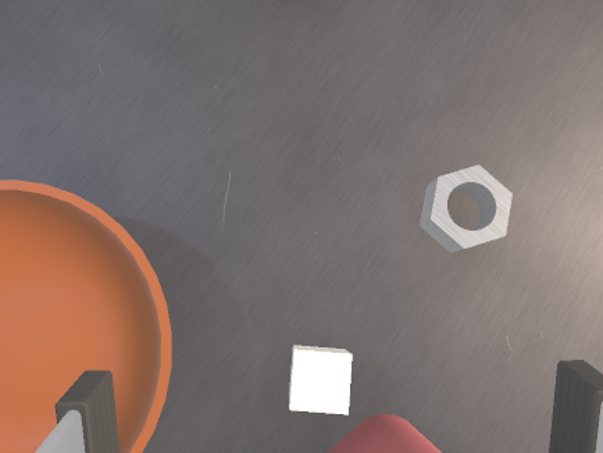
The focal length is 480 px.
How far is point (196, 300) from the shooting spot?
0.550ft

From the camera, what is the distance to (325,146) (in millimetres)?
179

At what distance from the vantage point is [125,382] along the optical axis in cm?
15.6

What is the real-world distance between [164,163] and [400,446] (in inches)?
4.77

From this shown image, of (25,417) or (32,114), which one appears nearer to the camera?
(25,417)

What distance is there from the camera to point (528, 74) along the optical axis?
0.612ft

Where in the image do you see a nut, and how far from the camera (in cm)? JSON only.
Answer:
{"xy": [485, 199], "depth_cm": 17.0}

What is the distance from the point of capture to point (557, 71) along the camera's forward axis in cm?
18.7

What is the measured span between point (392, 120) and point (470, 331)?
81 millimetres

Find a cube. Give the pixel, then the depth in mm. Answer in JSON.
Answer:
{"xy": [320, 380], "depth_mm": 148}

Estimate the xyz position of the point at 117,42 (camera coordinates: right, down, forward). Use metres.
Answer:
(-0.069, -0.069, 0.182)

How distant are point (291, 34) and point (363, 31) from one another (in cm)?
2.8

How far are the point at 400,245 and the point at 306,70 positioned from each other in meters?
0.07

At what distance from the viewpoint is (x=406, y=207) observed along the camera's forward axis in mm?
176

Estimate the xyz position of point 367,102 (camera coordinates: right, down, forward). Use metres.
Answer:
(0.025, -0.046, 0.182)

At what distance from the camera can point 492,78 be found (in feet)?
0.61

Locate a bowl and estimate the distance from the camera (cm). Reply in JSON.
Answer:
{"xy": [38, 328], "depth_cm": 16.0}

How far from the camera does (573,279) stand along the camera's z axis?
0.17m
